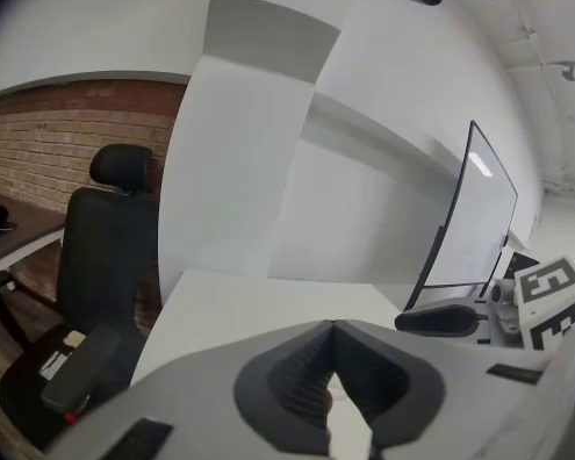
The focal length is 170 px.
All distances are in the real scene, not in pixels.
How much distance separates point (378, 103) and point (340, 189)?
401mm

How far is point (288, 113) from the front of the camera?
19.58 inches

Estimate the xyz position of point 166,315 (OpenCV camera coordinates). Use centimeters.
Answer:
(-29.0, 19.4, 35.6)

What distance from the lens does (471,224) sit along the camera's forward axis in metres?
0.631

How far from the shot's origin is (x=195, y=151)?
489 millimetres

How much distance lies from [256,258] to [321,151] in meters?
0.514

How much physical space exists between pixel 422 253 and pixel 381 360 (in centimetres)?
131.8

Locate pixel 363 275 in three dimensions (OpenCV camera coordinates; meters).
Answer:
(0.441, 0.273, 0.949)

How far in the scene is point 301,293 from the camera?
23.54 inches

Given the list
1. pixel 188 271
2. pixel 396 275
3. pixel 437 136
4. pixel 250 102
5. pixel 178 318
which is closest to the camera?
pixel 178 318

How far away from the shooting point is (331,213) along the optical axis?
2.624 feet

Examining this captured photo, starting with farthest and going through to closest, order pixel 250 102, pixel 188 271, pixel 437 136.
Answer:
pixel 437 136 > pixel 188 271 > pixel 250 102

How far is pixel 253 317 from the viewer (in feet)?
1.431

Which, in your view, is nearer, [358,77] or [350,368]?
[350,368]

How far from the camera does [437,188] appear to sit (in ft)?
2.879

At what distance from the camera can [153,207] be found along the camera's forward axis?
60.7 centimetres

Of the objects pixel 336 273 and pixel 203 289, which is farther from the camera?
pixel 336 273

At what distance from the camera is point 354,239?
866 millimetres

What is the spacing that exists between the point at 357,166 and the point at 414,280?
0.974 meters

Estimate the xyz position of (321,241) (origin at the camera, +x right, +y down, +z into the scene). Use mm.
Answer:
(162, 53, 832)

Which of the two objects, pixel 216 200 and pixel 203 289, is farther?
pixel 216 200

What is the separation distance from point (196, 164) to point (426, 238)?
1.342 m

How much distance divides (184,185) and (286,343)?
1.875ft
